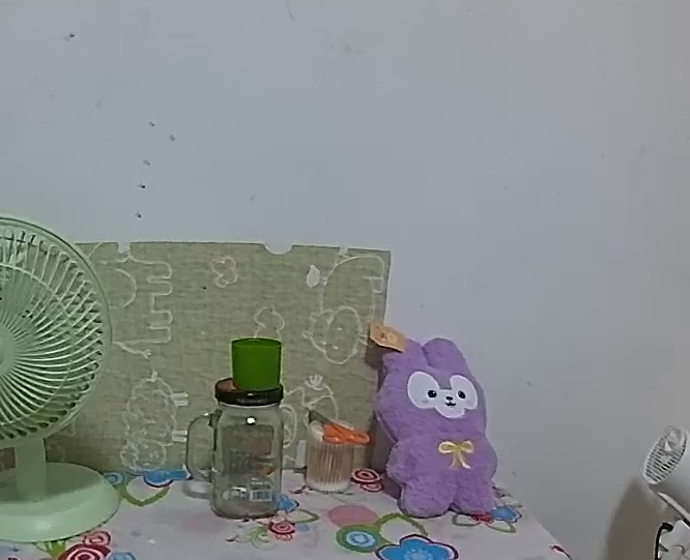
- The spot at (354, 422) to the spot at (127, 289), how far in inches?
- Around 13.1 inches
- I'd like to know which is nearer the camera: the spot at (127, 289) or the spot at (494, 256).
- The spot at (127, 289)
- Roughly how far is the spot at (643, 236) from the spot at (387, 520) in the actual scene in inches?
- Around 22.9 inches
